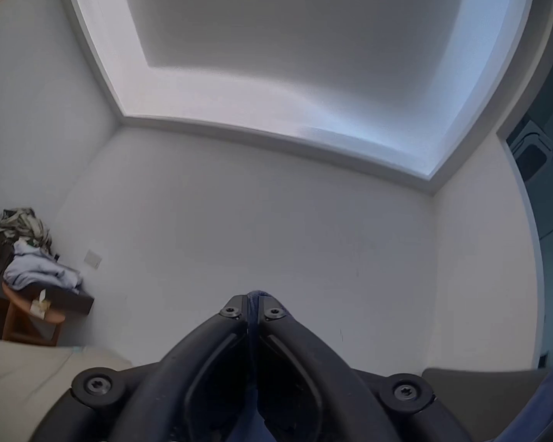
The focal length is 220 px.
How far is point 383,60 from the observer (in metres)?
1.084

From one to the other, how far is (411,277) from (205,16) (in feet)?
7.727

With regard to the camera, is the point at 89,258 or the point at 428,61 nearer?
the point at 428,61

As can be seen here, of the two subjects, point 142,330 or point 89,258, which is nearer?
point 142,330

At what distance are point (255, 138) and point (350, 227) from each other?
1.020 m

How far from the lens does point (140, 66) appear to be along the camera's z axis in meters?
1.474

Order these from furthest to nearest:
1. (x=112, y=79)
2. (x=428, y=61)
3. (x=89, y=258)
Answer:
(x=112, y=79), (x=89, y=258), (x=428, y=61)

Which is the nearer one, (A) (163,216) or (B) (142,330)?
(B) (142,330)

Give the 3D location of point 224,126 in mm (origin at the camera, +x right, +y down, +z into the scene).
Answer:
(-425, -789, 1681)

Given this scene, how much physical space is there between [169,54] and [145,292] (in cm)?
191.7

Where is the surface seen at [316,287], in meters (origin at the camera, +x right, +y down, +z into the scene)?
(0.253, 0.410, 1.316)

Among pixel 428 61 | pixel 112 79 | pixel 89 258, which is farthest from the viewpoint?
pixel 112 79

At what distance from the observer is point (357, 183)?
65.15 inches

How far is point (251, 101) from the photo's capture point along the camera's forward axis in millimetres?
1685

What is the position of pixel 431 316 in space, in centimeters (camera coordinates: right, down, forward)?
(109.8, 69.1, 121.9)

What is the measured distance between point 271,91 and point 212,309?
1.649 m

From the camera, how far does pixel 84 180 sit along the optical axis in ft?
5.128

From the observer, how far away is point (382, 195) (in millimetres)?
1624

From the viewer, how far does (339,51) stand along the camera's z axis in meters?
1.123

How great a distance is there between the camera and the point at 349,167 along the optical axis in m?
1.694

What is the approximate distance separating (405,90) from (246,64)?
120.5cm

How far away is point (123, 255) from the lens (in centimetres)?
131.8

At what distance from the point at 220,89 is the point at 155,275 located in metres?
1.584
